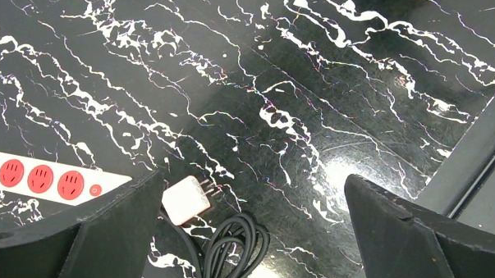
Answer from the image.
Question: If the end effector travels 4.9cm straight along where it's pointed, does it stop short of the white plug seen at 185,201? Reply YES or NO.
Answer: YES

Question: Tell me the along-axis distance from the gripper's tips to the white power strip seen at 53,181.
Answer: 13.0cm

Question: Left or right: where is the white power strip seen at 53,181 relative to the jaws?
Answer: left

